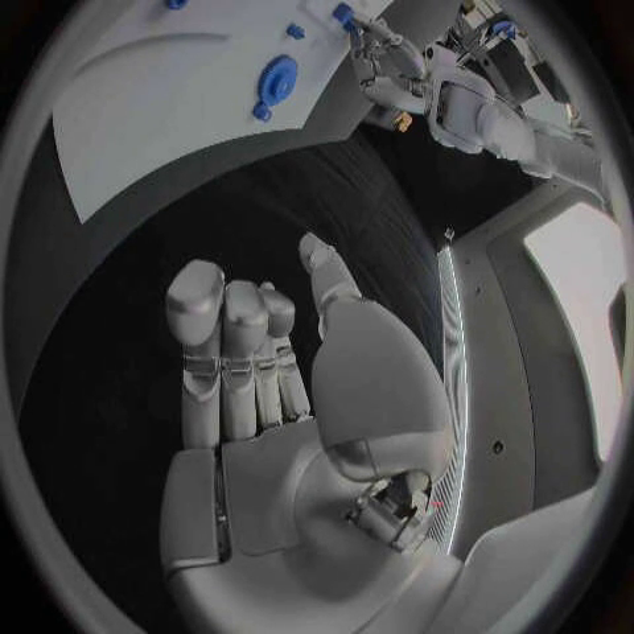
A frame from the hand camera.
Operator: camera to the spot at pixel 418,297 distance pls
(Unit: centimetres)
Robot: 151.4 centimetres.
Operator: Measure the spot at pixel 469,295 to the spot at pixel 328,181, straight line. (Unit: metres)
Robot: 2.022 metres.
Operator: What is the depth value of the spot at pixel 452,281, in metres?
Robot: 2.089 metres.
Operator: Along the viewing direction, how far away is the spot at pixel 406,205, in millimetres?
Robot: 2129 millimetres.
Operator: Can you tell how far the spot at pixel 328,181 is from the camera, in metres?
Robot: 1.123 metres.
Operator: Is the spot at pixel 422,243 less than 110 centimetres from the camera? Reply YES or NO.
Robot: NO.
